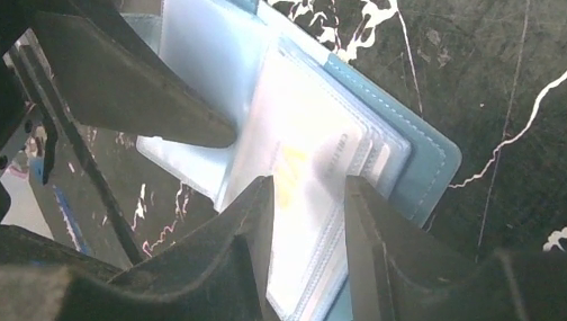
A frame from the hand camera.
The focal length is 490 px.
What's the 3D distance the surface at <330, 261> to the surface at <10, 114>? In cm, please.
The distance is about 14.4 cm.

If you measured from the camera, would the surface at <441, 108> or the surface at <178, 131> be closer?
It's the surface at <441, 108>.

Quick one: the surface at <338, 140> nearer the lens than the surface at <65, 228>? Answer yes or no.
yes

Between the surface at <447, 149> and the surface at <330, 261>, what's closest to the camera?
The surface at <447, 149>, I think.

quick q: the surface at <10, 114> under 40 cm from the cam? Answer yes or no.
yes

